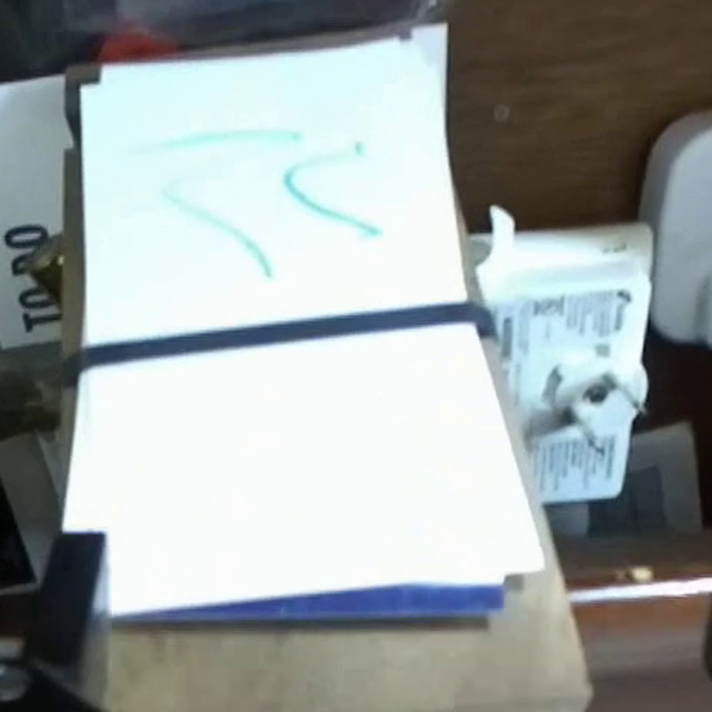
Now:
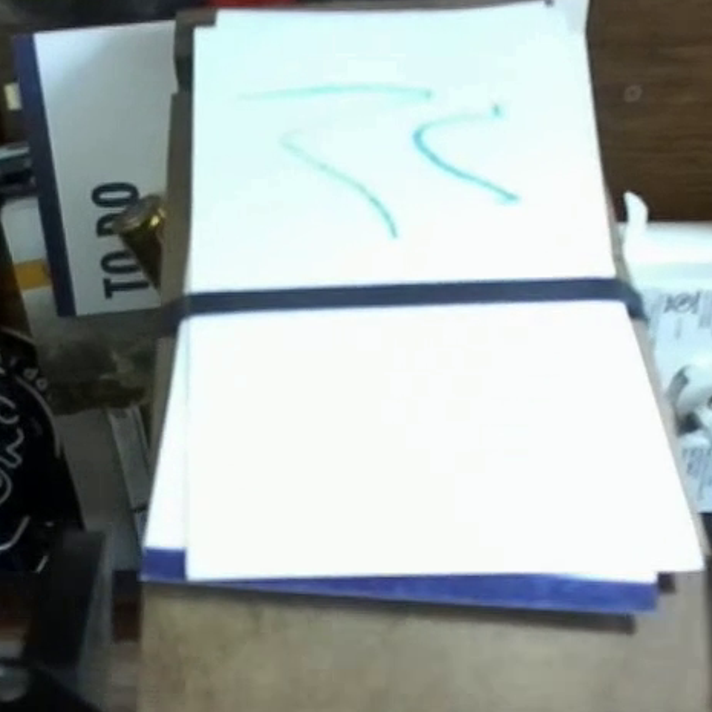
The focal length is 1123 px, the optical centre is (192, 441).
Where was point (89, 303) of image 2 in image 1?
[11, 337]
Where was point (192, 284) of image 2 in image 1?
[88, 336]
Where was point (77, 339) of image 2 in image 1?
[2, 370]
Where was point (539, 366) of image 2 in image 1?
[386, 395]
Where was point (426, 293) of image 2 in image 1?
[288, 330]
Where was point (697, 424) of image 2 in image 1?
[573, 418]
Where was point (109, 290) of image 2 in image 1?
[28, 323]
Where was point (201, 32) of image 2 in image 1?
[87, 90]
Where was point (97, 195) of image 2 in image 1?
[9, 237]
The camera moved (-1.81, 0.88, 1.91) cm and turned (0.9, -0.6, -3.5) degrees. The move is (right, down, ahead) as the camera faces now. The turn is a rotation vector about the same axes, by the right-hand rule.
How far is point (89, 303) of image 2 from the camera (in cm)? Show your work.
In image 1: (11, 337)
Lens distortion: small
Without the rotation = (11, 337) rotated by (-0.9, 0.6, 3.5) degrees = (29, 344)
Disparity in x = 29 - 89 = -60 px
Pixels from centre = 29 - 192 = -163 px
Depth = (focal length · move right - pixels from centre · move ahead) / disparity = (1123 · (-1.81) - (-163) · 1.91) / (-60) = (-2032.63 - (-311.33)) / (-60) = -1721.3 / (-60) = 28.7 cm
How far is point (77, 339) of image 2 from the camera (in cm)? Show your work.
In image 1: (2, 370)
Lens distortion: small
Without the rotation = (2, 370) rotated by (-0.9, 0.6, 3.5) degrees = (18, 377)
Disparity in x = 18 - 77 = -59 px
Pixels from centre = 18 - 192 = -174 px
Depth = (focal length · move right - pixels from centre · move ahead) / disparity = (1123 · (-1.81) - (-174) · 1.91) / (-59) = (-2032.63 - (-332.34)) / (-59) = -1700.29 / (-59) = 28.8 cm
